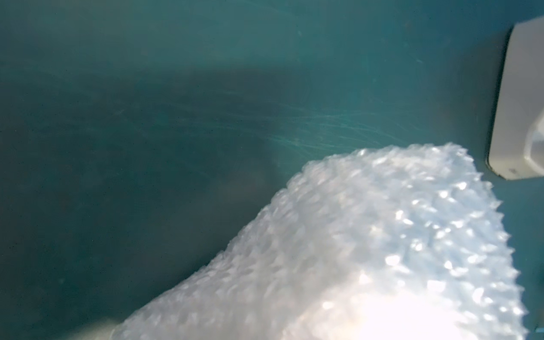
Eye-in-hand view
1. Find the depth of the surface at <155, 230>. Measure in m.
That's 0.116 meters.
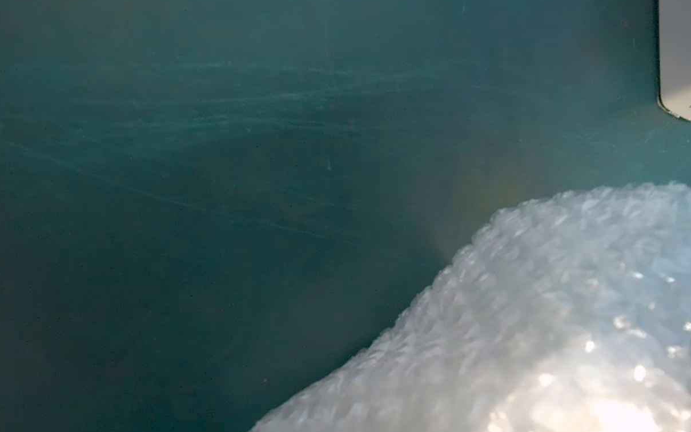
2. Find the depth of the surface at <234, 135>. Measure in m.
That's 0.119 meters.
